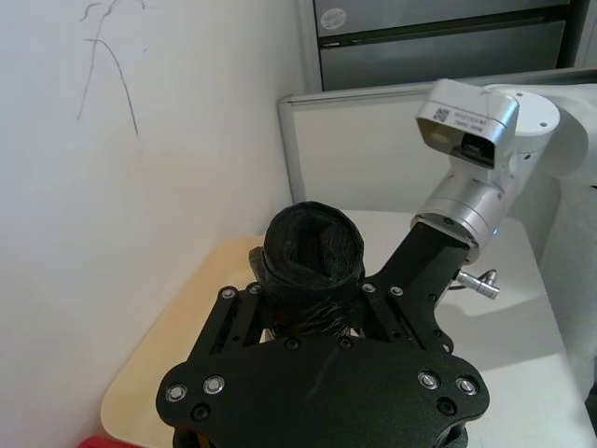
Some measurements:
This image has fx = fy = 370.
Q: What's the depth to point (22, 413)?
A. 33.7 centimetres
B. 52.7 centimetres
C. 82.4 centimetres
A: A
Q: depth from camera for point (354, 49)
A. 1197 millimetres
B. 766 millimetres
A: A
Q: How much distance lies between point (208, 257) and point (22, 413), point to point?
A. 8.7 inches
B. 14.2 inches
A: B
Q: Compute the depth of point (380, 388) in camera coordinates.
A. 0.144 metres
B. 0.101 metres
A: B
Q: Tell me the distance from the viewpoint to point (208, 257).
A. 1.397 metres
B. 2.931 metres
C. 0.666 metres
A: C
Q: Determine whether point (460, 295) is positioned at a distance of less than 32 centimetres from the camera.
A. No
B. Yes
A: A
